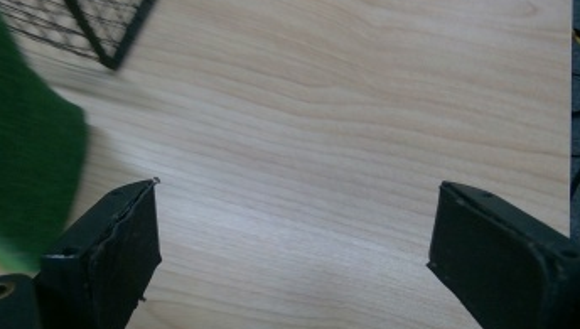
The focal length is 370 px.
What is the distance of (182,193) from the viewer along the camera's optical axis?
0.170 meters

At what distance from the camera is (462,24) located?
0.734 ft

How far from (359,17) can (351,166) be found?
93 mm

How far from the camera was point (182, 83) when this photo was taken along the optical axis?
192mm

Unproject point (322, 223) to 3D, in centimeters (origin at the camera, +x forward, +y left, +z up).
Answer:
(17.1, -1.5, -2.7)

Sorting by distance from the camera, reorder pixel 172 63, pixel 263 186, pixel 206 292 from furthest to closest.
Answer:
pixel 172 63
pixel 263 186
pixel 206 292

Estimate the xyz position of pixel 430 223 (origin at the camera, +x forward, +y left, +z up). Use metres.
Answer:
(0.177, -0.066, -0.028)

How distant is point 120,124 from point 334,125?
109mm

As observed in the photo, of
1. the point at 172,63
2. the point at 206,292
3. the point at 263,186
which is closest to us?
the point at 206,292

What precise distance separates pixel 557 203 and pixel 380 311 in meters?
0.105

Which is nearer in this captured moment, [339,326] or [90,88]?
[339,326]

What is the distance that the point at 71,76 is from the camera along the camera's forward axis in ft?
0.613

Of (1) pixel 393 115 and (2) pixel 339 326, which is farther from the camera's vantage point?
(1) pixel 393 115

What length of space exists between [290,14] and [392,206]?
123 mm

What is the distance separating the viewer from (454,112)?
0.658ft

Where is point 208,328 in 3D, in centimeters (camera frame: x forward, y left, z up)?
(14.9, 3.4, -6.9)

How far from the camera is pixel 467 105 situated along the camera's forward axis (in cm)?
20.3

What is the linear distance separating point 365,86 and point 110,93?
0.134 meters

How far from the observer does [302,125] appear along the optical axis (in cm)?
18.9

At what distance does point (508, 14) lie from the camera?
9.05 inches

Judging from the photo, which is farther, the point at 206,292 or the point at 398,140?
the point at 398,140

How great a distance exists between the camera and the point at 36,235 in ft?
0.459

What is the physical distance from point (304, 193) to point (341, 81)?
0.066 meters
